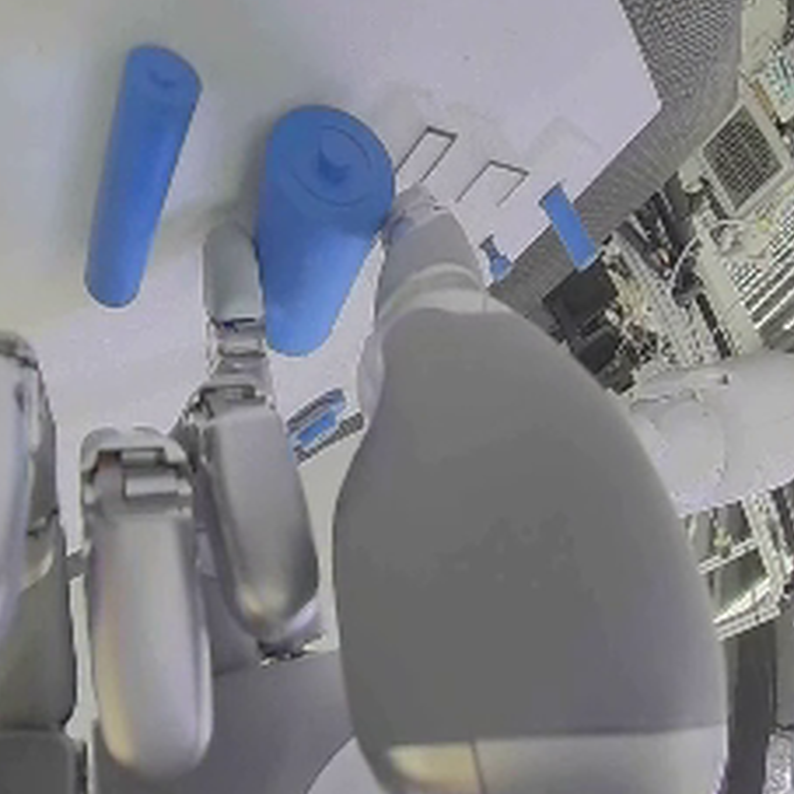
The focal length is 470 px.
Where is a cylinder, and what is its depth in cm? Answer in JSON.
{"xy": [159, 89], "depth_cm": 7.0}
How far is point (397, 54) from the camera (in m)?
0.113
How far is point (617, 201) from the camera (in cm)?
44.4
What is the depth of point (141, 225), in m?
0.087
